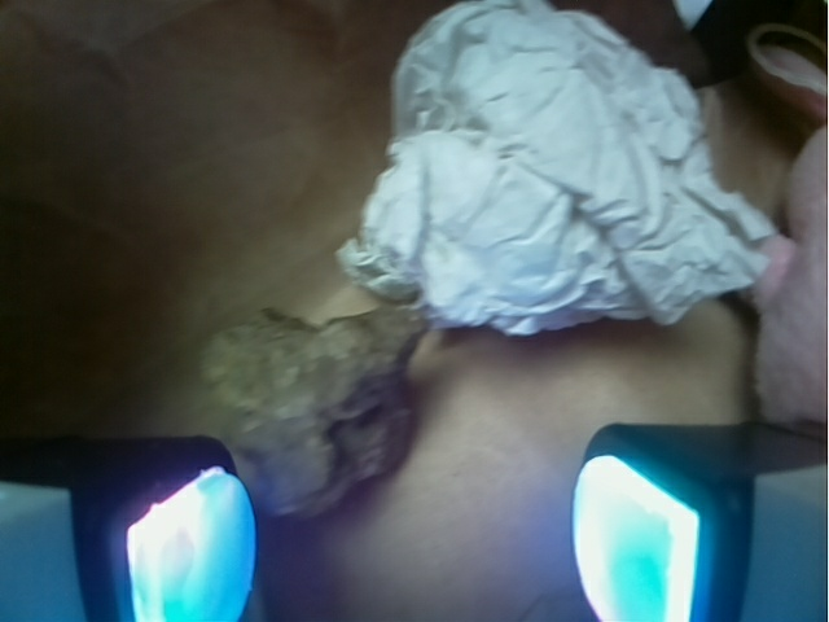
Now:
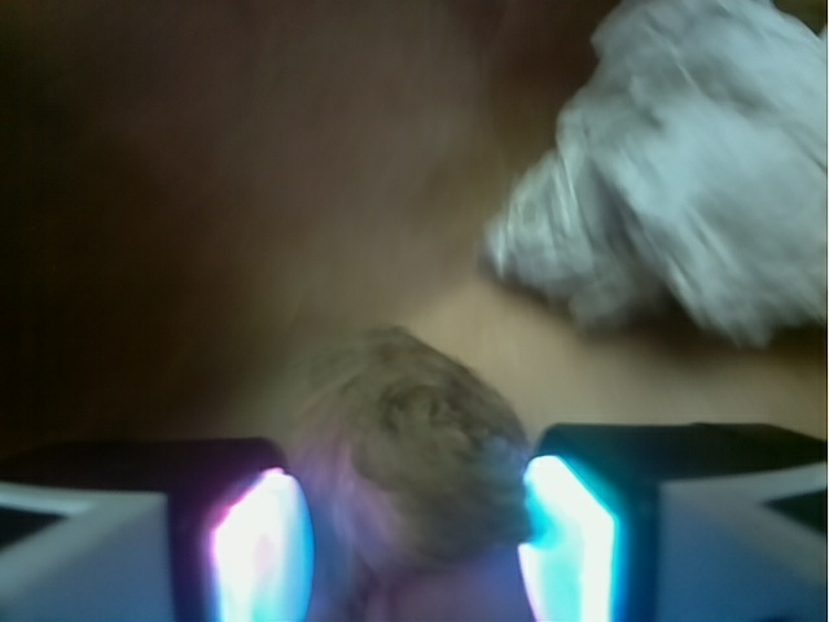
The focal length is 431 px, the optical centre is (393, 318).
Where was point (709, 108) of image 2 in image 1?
[437, 144]
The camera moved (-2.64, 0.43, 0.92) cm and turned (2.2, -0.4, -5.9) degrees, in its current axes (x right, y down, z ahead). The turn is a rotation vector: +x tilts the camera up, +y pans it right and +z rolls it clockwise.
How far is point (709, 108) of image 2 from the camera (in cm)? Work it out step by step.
Same point in image 1: (437, 144)
Lens distortion: too large to triangulate
Estimated depth ≈ 4.3 cm
